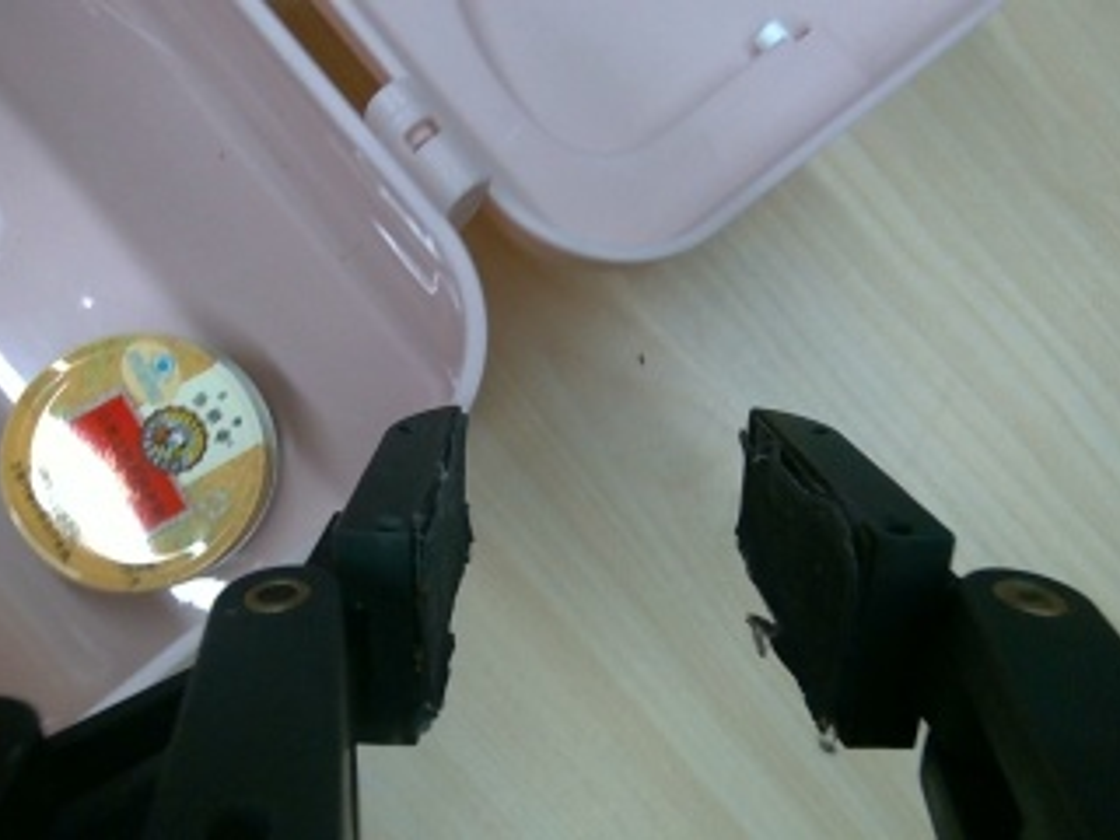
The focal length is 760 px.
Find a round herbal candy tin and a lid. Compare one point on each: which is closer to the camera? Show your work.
Round herbal candy tin: at (138, 435), depth ≈ 20.2 cm
Lid: at (635, 110), depth ≈ 24.9 cm
Comparison: 20.2 < 24.9
Closer: round herbal candy tin
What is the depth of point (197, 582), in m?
0.226
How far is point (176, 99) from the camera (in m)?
0.237
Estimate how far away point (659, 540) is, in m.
0.240
